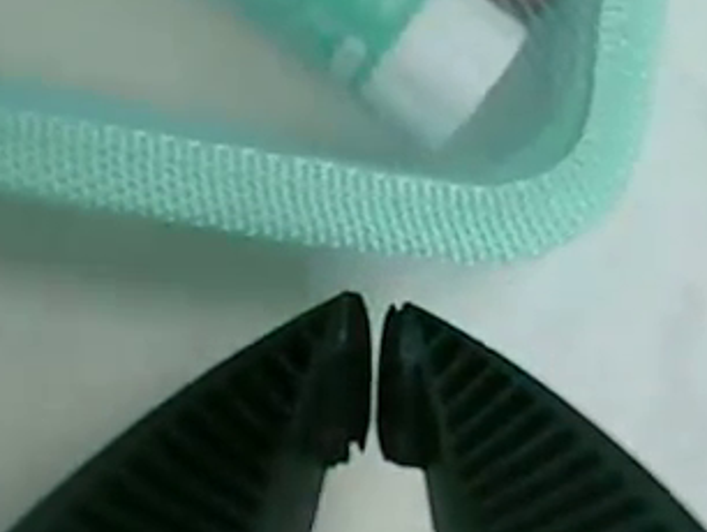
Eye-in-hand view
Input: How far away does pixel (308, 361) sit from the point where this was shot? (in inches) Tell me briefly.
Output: The distance between the lens and pixel (308, 361) is 5.1 inches.
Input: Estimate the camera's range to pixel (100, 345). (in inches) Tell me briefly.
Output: The z-distance from the camera to pixel (100, 345) is 6.6 inches.
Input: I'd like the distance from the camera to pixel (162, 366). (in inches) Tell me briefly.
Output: Pixel (162, 366) lies at roughly 6.6 inches from the camera.
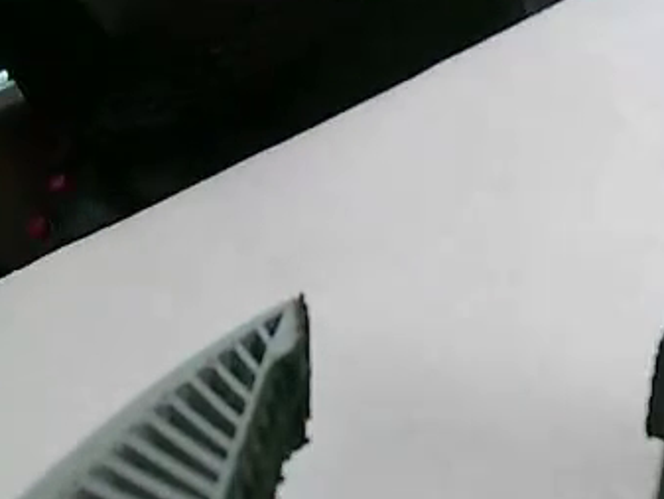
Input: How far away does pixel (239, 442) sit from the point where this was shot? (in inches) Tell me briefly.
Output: The distance between the lens and pixel (239, 442) is 4.1 inches.
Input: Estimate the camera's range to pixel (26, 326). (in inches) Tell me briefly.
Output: The z-distance from the camera to pixel (26, 326) is 18.8 inches.
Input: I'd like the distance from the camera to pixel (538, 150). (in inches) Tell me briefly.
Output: Pixel (538, 150) lies at roughly 17.7 inches from the camera.
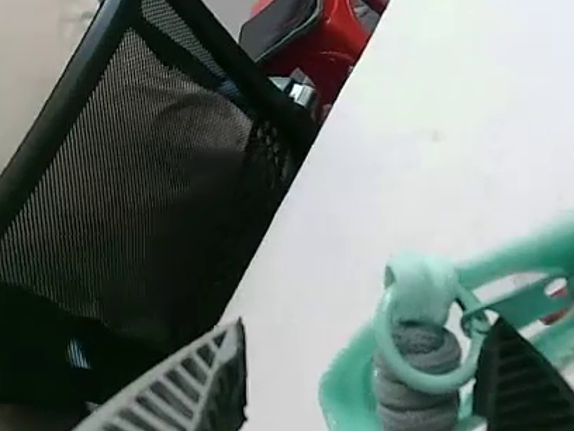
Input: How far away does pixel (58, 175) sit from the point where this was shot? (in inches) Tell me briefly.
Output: The distance between the lens and pixel (58, 175) is 25.1 inches.
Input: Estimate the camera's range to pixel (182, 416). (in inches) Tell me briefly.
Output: The z-distance from the camera to pixel (182, 416) is 3.9 inches.
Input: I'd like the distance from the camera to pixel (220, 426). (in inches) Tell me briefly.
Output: Pixel (220, 426) lies at roughly 4.2 inches from the camera.
